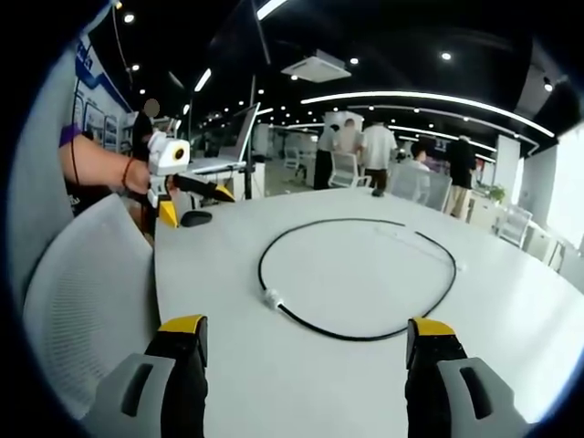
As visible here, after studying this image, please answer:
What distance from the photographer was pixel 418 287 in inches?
12.13

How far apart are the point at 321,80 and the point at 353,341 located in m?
4.060

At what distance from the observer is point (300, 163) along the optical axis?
463.5cm

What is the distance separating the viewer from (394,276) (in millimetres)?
346

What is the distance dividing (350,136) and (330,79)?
4.242 feet

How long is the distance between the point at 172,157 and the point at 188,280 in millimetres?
210

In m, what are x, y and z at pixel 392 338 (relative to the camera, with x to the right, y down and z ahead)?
(0.125, 0.151, 0.209)

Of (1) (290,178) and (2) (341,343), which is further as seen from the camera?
(1) (290,178)

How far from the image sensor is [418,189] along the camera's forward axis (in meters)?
1.041

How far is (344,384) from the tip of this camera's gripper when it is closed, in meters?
0.119

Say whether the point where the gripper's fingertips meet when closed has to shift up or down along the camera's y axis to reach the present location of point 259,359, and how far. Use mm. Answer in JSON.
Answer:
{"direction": "down", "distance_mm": 89}

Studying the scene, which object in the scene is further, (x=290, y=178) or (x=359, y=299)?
(x=290, y=178)

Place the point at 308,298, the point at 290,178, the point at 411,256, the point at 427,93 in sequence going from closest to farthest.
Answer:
the point at 308,298, the point at 411,256, the point at 427,93, the point at 290,178

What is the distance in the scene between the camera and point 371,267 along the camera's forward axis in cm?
37.1

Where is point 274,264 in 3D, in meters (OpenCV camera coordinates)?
(-0.050, 0.070, 0.365)

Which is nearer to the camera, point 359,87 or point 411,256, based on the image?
point 411,256

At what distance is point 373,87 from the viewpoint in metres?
3.242

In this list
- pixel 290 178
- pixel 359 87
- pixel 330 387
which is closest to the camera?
pixel 330 387

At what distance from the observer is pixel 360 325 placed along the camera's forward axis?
0.236 m

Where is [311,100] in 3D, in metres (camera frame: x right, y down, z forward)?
(0.307, -3.443, 4.437)

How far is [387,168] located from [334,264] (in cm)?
289.2

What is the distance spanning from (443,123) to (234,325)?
19.118ft

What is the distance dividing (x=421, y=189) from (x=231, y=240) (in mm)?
1124

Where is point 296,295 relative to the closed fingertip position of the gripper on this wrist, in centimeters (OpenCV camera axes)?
(-1.1, 4.4, 16.5)

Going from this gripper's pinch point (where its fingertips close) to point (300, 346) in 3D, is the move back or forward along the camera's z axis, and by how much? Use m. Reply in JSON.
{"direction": "forward", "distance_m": 0.078}

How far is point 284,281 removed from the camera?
320mm

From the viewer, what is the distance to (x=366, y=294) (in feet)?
0.975
